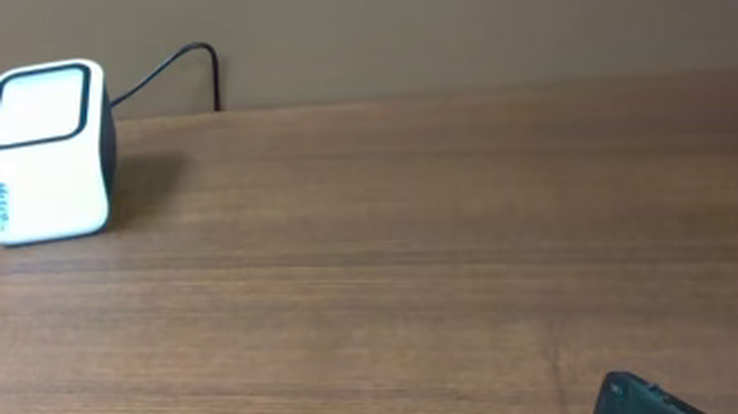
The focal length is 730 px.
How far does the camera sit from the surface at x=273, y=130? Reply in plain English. It's 594 mm away.
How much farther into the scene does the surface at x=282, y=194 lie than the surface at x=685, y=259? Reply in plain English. Just about 83 mm.
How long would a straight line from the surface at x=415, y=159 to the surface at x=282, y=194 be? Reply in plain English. Around 101 mm.
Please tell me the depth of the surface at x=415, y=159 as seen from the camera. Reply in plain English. About 533 mm.
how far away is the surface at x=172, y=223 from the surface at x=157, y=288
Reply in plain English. The distance is about 69 mm.
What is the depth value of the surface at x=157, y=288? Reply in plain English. Maybe 420 mm.
